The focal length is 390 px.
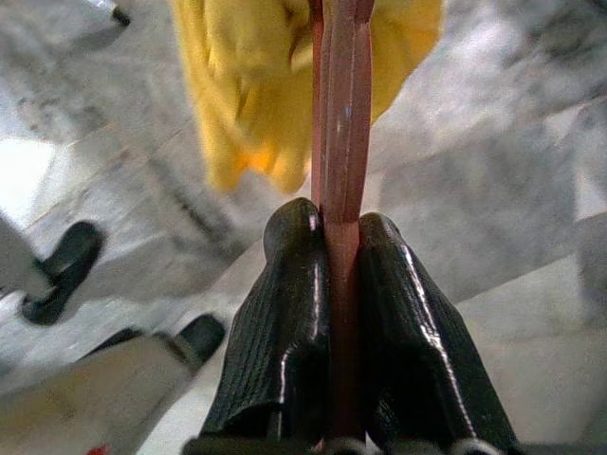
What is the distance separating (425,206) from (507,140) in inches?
10.37

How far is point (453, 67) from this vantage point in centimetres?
85.6

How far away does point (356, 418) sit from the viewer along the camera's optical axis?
64 millimetres

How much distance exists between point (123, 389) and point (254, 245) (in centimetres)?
44.9

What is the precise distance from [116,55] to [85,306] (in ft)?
1.556

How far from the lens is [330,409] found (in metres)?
0.064

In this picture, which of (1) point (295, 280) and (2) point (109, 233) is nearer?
(1) point (295, 280)

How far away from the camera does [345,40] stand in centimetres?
8.1

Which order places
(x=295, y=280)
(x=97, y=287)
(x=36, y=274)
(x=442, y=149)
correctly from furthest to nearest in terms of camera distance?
(x=442, y=149), (x=97, y=287), (x=36, y=274), (x=295, y=280)

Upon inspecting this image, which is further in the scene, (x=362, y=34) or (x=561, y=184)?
(x=561, y=184)

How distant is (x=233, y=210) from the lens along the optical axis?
700mm

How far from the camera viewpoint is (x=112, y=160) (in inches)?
27.02

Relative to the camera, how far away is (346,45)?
81 mm

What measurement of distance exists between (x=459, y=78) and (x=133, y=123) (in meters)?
0.697

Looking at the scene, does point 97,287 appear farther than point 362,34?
Yes

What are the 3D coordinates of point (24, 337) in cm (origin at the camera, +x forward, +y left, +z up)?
(60.9, 45.3, -18.2)

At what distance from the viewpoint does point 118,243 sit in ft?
2.162

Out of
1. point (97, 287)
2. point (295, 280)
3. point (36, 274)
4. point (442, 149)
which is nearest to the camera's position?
point (295, 280)

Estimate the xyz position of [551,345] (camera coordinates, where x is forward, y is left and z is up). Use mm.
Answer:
(790, -510, -251)

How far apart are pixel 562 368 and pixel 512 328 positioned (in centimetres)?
14.8

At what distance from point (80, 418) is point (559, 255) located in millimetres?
904

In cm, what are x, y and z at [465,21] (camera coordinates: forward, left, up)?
(88.8, -37.3, 47.6)

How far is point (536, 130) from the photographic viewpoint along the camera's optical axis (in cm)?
86.1
